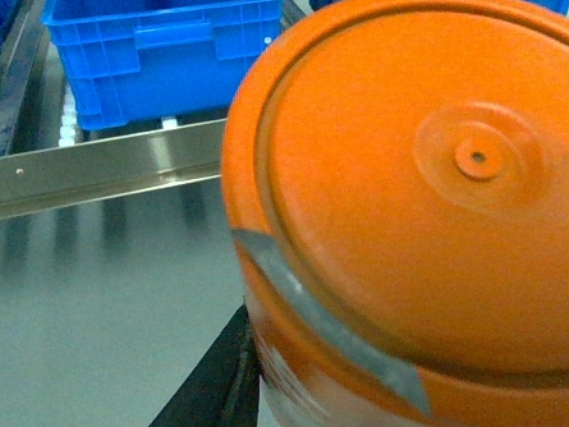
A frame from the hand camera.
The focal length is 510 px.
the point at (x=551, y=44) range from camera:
64 millimeters
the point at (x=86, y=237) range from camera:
1068 millimeters
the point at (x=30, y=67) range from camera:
889 millimeters
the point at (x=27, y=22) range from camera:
1055 millimeters
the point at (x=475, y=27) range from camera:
64 millimeters
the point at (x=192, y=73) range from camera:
736 millimeters
